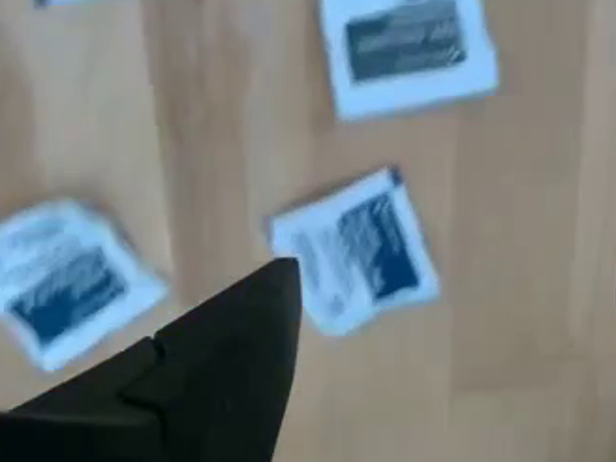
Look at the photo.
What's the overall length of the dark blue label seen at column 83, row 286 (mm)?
Probably 31 millimetres.
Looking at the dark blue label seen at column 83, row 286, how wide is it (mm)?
Best guess: 18 millimetres.
